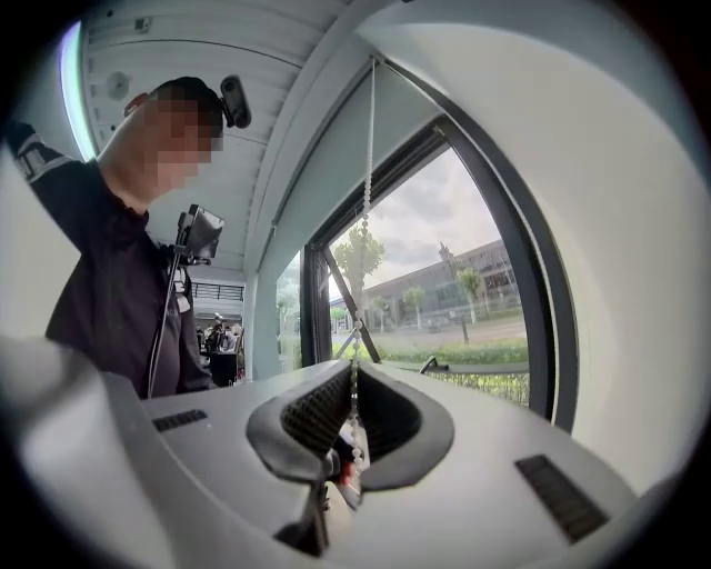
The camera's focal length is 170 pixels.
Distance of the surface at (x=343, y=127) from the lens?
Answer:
0.701 m
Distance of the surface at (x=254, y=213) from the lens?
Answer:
1.844 m
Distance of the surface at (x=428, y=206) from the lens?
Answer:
0.510 m
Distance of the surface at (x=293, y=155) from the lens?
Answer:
1.075 m
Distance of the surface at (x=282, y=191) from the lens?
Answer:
1.394 m
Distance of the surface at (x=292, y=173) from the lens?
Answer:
1.206 m
